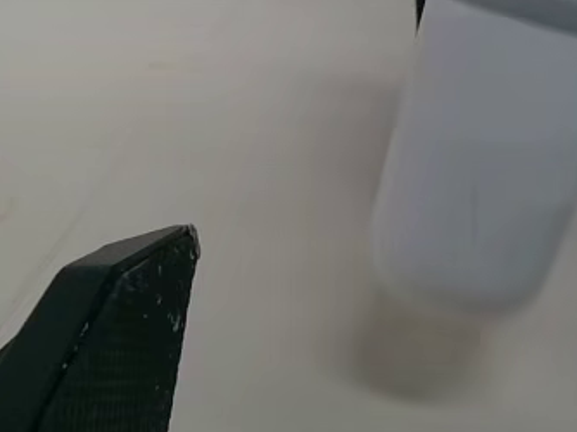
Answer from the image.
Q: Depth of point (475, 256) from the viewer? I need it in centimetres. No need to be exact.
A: 14 cm from the camera.
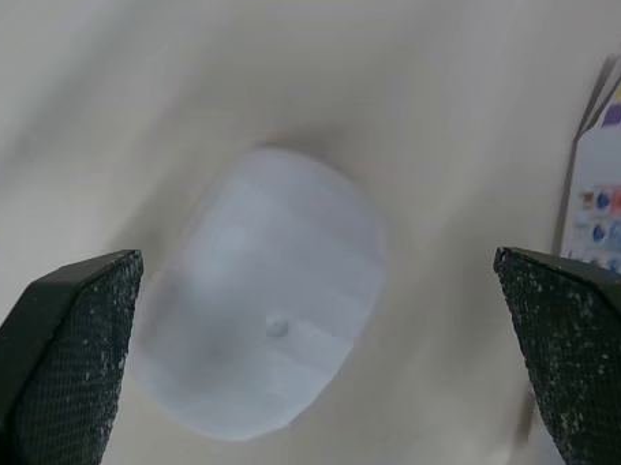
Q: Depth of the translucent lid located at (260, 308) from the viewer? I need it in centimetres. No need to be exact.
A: 10 cm from the camera.
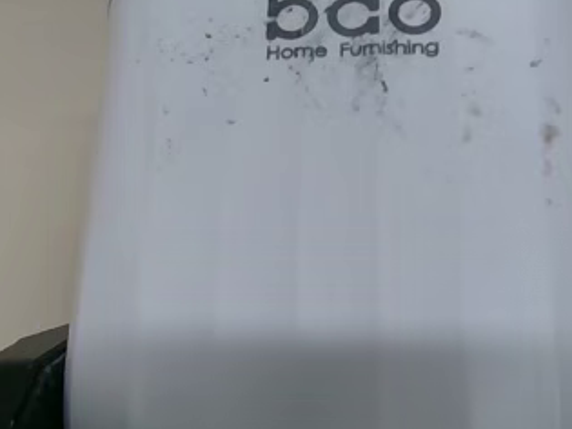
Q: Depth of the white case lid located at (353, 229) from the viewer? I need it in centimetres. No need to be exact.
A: 7 cm from the camera.
